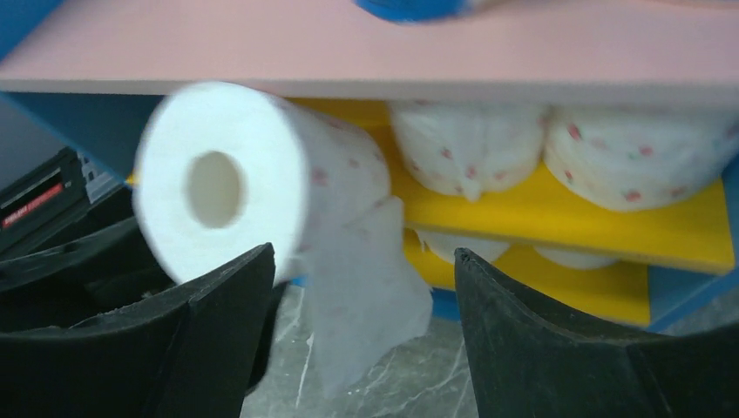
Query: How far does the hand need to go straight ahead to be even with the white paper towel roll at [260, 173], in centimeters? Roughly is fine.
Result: ~4 cm.
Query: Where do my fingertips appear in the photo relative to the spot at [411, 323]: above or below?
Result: Above.
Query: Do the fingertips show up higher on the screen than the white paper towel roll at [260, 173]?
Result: No.
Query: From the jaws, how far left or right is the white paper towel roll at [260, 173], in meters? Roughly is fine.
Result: Left: 0.05 m.
